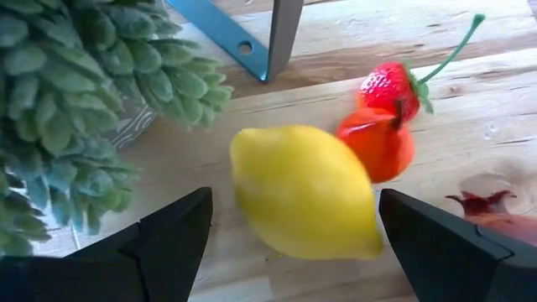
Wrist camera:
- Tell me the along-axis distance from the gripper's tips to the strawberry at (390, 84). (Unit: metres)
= 0.028
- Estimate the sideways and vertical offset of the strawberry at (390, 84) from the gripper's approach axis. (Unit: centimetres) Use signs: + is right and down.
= (4.3, -4.3)
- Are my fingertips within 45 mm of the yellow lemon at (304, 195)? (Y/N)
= Y.
